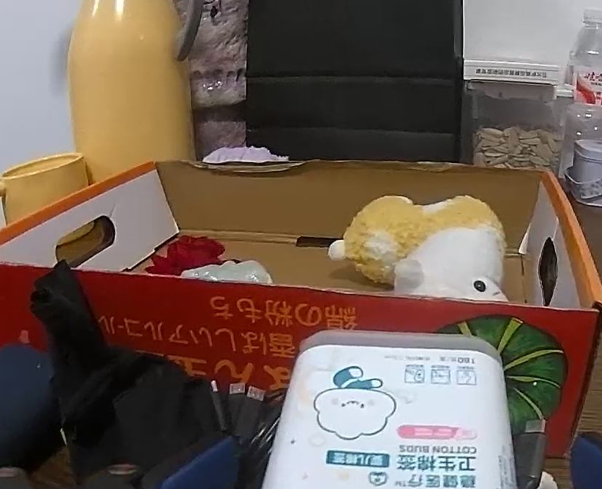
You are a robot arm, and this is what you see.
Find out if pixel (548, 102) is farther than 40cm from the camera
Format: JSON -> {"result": true}
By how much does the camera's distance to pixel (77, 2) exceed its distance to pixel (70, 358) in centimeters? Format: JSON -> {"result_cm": 61.5}
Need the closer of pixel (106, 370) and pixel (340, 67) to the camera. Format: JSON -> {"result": "pixel (106, 370)"}
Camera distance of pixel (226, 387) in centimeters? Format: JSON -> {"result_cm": 22.8}
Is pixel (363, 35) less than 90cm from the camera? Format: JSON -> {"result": true}
